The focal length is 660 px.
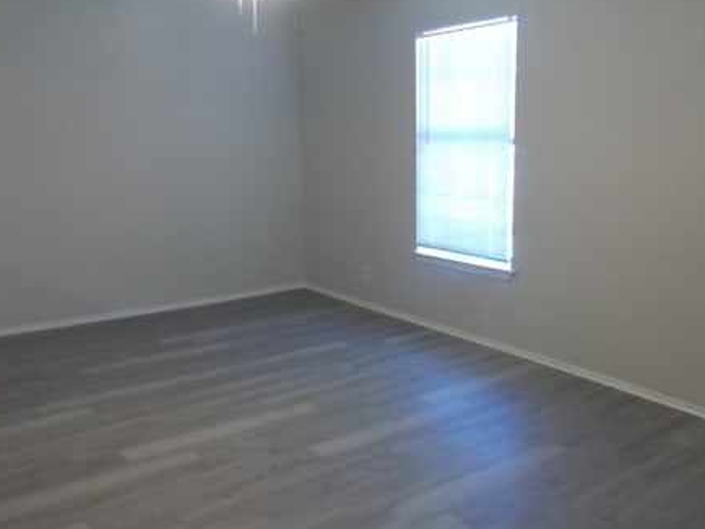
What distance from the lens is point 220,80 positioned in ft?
18.0

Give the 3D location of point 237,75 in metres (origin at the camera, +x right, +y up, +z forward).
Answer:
(-0.96, 1.60, 5.58)

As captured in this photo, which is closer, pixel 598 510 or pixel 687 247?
pixel 598 510

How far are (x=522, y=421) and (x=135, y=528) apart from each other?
1793mm

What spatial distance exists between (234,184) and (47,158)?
1.45 metres

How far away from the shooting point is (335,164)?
5.63 m

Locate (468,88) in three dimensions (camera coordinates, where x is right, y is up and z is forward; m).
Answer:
(0.78, 1.18, 4.30)

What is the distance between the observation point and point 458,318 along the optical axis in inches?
181

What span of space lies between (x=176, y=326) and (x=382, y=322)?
5.05ft

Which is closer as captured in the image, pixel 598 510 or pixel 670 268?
pixel 598 510

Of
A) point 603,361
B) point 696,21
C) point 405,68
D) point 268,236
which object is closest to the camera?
point 696,21

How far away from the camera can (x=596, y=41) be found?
136 inches

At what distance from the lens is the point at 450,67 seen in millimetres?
4412

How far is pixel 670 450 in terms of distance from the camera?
2.86 m

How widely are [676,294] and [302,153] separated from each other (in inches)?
144

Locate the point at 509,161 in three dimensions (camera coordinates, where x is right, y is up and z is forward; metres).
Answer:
(0.99, 0.65, 4.06)

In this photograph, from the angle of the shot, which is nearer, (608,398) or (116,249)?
(608,398)

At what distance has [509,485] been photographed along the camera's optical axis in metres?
2.63

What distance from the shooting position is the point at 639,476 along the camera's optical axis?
266 centimetres

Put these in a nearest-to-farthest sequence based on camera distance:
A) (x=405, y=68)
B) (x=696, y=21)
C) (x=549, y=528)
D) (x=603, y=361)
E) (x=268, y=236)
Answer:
1. (x=549, y=528)
2. (x=696, y=21)
3. (x=603, y=361)
4. (x=405, y=68)
5. (x=268, y=236)

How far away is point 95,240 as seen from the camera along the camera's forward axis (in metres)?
5.14

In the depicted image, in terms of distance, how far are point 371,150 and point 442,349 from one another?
179 cm

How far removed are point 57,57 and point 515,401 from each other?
155 inches
